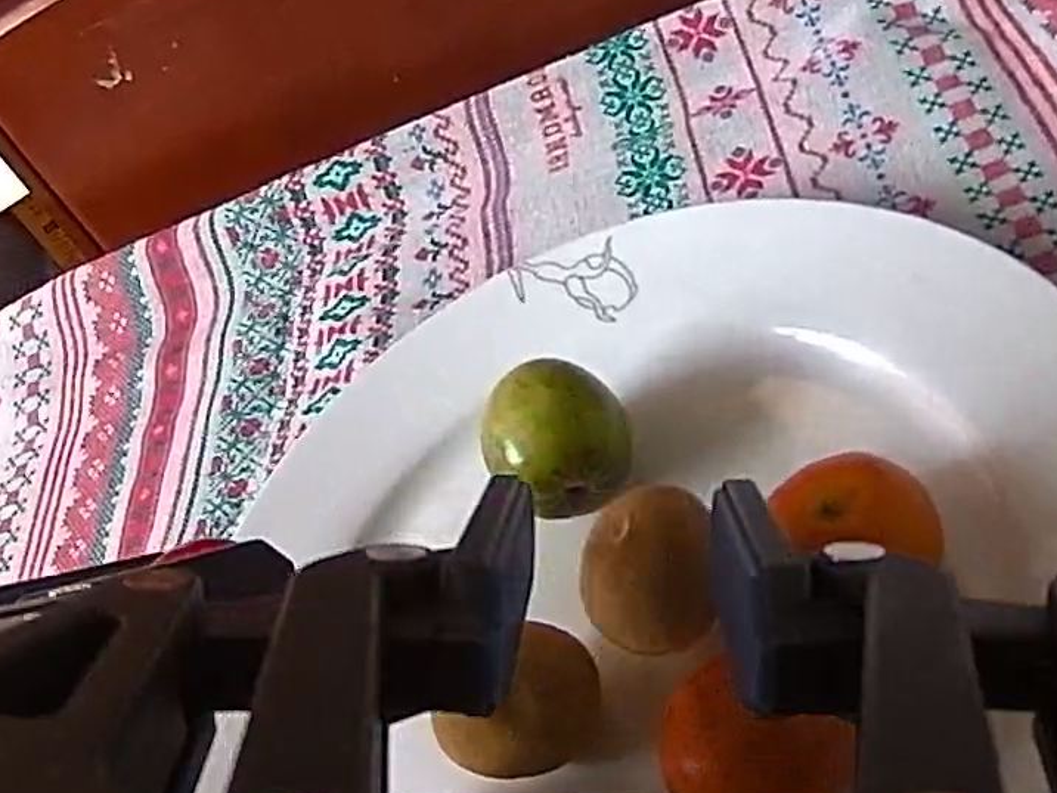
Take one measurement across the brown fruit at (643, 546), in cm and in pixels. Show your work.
Physical span ~ 3.0 cm
Opposite edges: (639, 484), (651, 657)
Apparent span = sqrt((651 - 639)**2 + (657 - 484)**2) = 173 px
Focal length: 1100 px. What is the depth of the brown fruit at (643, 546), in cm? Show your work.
Depth = focal length * physical span / apparent span = 1100 * 3.0 / 173 = 19.1 cm
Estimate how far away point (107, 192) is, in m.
0.374
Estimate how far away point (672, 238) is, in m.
0.254
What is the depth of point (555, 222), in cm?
29.5
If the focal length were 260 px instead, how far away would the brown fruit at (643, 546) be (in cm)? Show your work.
Depth = focal length * physical span / apparent span = 260 * 3.0 / 173 = 4.5 cm
